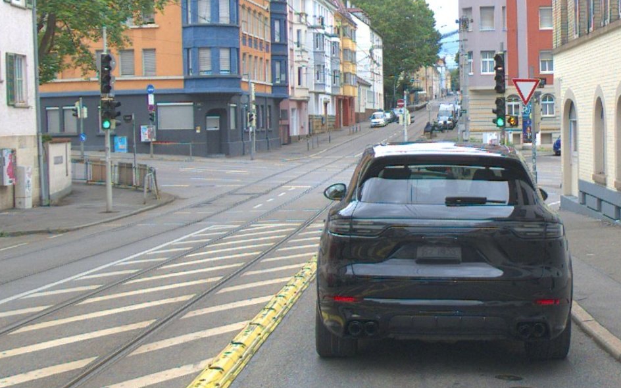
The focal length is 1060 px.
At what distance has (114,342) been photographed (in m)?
9.40

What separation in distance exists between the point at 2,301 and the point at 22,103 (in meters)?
23.0

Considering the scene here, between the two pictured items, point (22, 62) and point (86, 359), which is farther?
point (22, 62)

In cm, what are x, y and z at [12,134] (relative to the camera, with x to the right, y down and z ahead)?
(-894, -175, 3338)

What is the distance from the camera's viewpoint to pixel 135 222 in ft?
93.3

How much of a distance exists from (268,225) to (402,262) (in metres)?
17.7

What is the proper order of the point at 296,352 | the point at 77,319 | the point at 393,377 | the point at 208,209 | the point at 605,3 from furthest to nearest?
the point at 208,209
the point at 605,3
the point at 77,319
the point at 296,352
the point at 393,377

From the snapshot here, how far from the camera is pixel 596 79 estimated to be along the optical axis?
81.4 ft

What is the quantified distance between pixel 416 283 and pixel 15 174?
1065 inches

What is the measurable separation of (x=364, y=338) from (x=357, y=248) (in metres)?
0.64

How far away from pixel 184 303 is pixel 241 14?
6770 centimetres

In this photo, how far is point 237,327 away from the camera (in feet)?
32.8

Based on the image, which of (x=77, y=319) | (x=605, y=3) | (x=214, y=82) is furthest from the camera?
(x=214, y=82)

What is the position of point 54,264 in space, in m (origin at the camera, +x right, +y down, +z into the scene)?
(-4.02, 1.06, 17.53)

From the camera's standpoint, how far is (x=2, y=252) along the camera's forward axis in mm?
20681

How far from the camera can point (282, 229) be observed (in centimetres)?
2399

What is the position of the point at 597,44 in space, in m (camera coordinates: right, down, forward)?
(6.78, -3.38, 24.54)

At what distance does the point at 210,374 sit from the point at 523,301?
2.20 metres

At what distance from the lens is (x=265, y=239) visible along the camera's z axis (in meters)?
21.4

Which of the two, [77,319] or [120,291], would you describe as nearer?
[77,319]

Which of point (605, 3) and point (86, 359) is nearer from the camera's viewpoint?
point (86, 359)

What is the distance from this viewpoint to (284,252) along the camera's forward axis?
1835 centimetres

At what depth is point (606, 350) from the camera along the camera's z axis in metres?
8.53
